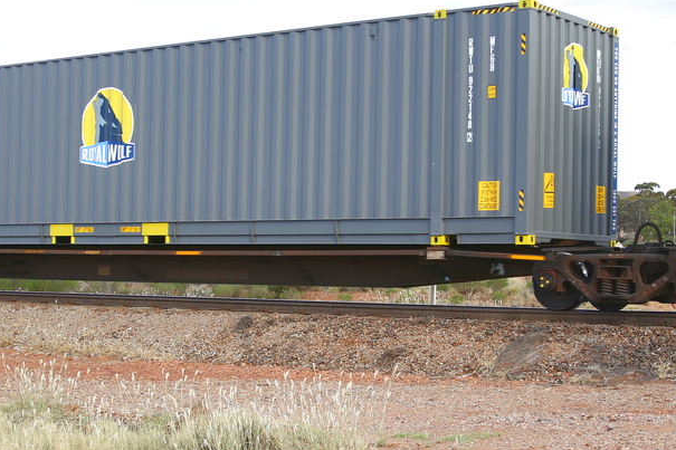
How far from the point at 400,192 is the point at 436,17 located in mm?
2163

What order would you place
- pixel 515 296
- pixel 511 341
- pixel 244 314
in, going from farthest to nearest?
pixel 515 296
pixel 244 314
pixel 511 341

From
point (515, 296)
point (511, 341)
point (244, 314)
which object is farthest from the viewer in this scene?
point (515, 296)

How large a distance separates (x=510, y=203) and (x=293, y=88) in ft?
11.4

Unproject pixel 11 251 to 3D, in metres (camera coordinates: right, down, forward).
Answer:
(-5.33, 0.44, 17.24)

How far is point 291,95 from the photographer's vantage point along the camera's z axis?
1405 cm

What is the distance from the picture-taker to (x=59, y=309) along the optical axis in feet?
52.0

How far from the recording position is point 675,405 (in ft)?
28.2

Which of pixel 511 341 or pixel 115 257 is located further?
pixel 115 257

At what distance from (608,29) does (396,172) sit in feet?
11.0

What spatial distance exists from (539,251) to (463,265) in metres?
1.05

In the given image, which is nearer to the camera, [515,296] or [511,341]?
[511,341]

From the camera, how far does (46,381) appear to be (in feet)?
35.1

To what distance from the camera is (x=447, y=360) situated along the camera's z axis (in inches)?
472

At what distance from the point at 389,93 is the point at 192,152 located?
3.24 metres

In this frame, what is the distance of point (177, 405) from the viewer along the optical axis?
840 cm

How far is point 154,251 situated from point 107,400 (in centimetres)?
644

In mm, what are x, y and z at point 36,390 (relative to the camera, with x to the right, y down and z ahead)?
(-2734, 1498, 9527)

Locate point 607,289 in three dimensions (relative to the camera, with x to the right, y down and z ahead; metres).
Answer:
(3.06, 0.74, 12.03)

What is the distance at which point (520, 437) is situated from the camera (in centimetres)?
721

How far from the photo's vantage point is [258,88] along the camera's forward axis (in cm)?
1433

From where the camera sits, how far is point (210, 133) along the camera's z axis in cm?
1476
